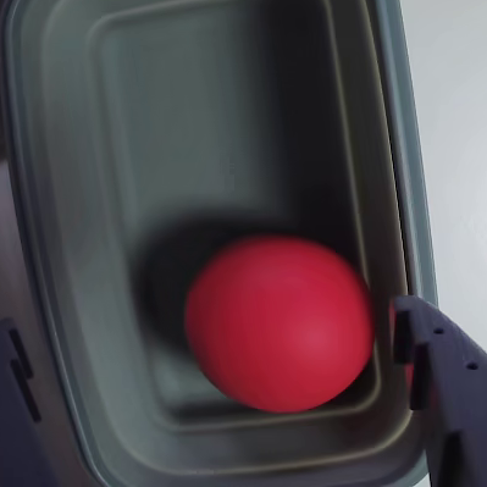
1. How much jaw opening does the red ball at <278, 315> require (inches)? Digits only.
2.3
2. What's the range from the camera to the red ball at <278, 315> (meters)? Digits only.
0.195
